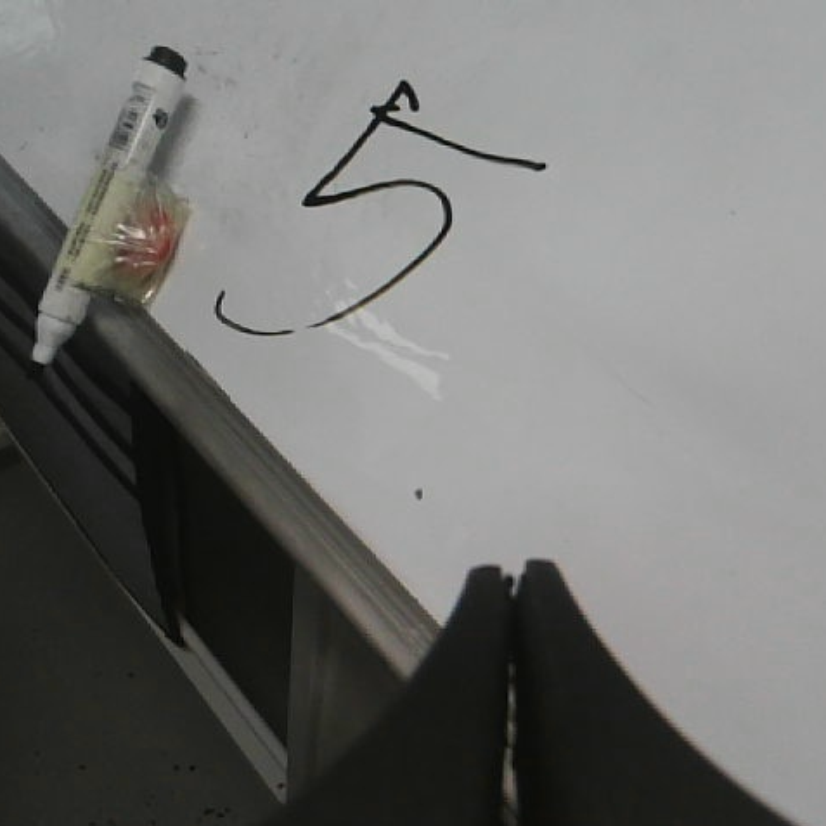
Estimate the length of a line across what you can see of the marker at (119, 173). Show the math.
Real span: about 12.3 cm
Edge pixels: (38, 363), (172, 51)
Span in pixels = sqrt((172 - 38)^2 + (363 - 51)^2) = 340 px
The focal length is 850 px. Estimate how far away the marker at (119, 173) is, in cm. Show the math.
Distance = focal length * real span / span in pixels = 850 * 12.3 / 340 = 30.8 cm
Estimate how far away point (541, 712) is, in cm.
7.9
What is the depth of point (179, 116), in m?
0.335
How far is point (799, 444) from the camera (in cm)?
22.9
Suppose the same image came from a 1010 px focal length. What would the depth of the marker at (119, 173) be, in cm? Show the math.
Distance = focal length * real span / span in pixels = 1010 * 12.3 / 340 = 36.5 cm
